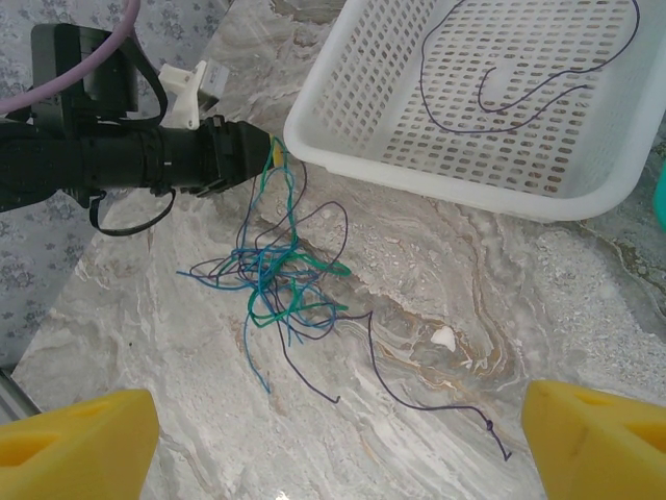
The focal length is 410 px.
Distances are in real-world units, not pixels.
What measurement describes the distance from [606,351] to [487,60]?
29.6 cm

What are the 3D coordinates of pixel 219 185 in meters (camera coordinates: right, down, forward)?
(-0.115, -0.064, 0.404)

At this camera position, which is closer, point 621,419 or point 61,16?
point 621,419

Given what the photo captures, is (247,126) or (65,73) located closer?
(65,73)

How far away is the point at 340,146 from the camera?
1.293 ft

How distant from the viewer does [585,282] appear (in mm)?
312

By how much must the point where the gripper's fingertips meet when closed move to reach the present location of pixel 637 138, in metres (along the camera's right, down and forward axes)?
(0.175, -0.101, 0.141)

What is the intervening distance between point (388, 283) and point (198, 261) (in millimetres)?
242

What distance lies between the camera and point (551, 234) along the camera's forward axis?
0.335 metres

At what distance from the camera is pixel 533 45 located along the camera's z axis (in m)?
0.397

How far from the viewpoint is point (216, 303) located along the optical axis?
1.493ft

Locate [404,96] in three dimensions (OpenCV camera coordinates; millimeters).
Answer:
(75, -166, 438)

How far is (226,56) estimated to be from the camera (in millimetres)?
618

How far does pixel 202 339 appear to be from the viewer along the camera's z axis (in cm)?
44.6

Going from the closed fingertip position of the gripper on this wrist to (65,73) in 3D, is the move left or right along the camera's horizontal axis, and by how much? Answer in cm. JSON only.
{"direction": "left", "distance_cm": 19.1}

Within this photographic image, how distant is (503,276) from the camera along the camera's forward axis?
339 mm

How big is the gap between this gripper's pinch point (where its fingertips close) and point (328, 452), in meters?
0.290

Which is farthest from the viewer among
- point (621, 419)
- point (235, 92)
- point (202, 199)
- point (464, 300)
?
point (235, 92)

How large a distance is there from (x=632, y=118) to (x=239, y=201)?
39.0 centimetres

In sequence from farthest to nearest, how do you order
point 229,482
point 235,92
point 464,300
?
point 235,92, point 229,482, point 464,300

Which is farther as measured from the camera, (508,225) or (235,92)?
(235,92)

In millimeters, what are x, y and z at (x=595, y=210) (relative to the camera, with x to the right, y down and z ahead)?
(149, -22, 229)

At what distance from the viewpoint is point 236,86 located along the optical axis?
1.905 ft

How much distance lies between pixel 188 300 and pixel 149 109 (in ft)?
1.258

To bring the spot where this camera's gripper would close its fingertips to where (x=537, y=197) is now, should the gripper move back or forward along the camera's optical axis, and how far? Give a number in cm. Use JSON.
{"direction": "forward", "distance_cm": 15.3}

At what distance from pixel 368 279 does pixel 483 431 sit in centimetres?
15.9

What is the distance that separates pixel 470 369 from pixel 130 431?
11.43 inches
